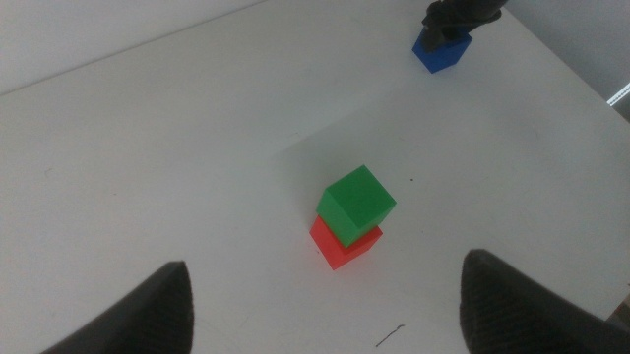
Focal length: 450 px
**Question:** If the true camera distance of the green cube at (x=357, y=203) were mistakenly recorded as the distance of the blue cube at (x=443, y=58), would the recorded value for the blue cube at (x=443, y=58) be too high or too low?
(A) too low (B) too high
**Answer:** A

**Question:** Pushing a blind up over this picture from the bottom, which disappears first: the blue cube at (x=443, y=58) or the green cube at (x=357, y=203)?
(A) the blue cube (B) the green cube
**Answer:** B

